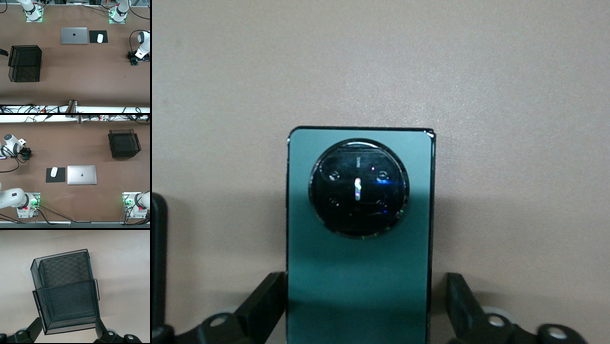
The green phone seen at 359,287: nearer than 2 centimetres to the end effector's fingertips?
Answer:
no
